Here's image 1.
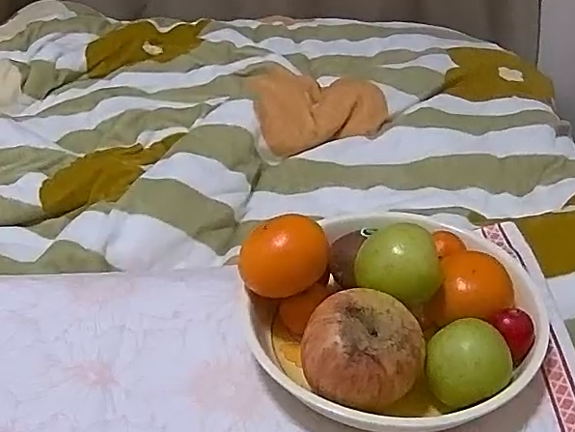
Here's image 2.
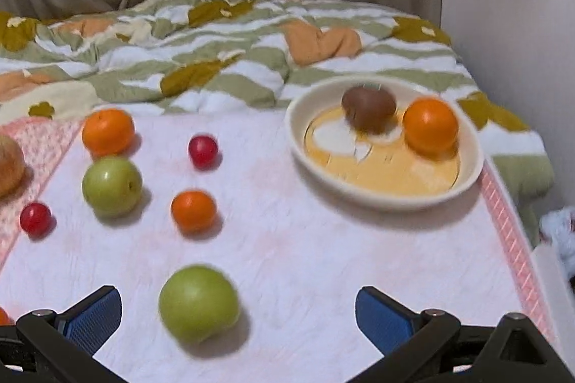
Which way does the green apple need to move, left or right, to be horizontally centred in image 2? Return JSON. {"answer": "right"}
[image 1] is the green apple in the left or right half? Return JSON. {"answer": "right"}
